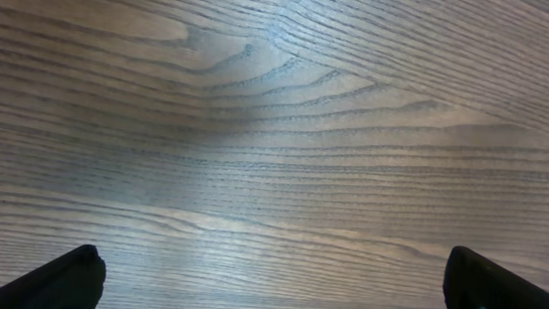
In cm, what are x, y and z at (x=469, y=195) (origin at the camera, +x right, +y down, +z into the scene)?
(16.9, 3.6, 29.1)

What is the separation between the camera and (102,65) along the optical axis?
18.4cm

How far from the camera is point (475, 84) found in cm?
25.0

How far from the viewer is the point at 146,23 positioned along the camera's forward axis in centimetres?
18.2

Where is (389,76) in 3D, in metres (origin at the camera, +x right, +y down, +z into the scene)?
(0.080, -0.054, 0.231)

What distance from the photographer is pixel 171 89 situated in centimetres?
19.8

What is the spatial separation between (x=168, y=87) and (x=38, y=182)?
10.3 centimetres

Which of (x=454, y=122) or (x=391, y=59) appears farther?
(x=454, y=122)

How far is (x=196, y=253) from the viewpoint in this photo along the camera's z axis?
0.246 m

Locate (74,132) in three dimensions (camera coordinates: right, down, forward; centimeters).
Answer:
(-12.2, -1.4, 19.4)

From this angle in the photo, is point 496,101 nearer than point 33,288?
No

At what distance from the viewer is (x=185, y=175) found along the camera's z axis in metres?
0.221

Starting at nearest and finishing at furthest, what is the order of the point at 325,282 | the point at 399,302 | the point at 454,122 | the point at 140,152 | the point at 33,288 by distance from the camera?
the point at 33,288
the point at 140,152
the point at 454,122
the point at 325,282
the point at 399,302

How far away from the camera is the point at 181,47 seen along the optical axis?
0.191 metres

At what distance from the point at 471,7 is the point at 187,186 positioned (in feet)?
0.757

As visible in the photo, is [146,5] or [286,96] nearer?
[146,5]

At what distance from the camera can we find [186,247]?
0.242m

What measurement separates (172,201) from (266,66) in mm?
112

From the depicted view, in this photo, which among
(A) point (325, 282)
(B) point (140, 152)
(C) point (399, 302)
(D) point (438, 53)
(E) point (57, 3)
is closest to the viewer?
(E) point (57, 3)

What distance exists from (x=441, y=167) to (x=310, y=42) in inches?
6.06

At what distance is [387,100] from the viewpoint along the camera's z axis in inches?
9.34

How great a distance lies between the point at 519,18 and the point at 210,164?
244mm

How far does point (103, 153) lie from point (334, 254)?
0.641 ft
